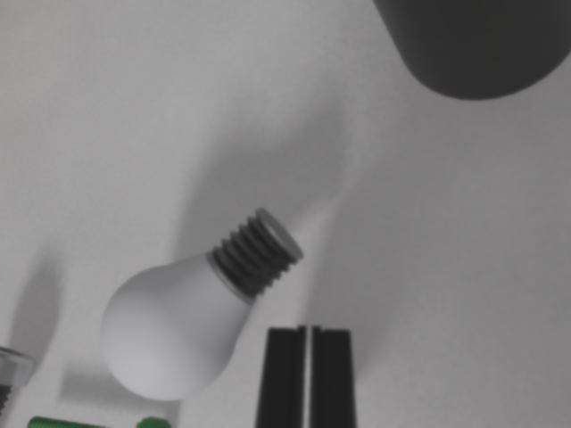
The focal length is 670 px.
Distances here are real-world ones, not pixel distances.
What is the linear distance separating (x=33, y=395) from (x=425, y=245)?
85mm

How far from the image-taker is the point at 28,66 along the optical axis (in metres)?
0.174

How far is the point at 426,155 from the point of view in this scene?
0.119 m

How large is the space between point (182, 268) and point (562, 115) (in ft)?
0.226

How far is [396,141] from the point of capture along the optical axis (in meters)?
0.123

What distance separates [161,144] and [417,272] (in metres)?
0.065

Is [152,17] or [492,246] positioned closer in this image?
[492,246]

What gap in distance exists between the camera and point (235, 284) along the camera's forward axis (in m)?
0.110

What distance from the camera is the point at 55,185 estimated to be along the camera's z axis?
156mm

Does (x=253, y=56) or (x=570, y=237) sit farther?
(x=253, y=56)

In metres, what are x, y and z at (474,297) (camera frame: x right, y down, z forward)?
(0.031, 0.014, 0.108)

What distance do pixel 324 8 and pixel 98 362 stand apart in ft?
0.281

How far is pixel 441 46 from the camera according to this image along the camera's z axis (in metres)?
0.105

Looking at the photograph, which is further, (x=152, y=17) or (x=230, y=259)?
(x=152, y=17)

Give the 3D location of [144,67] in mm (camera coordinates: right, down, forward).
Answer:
(-32, -34, 156)

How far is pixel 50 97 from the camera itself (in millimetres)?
166

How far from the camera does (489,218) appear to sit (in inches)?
4.36
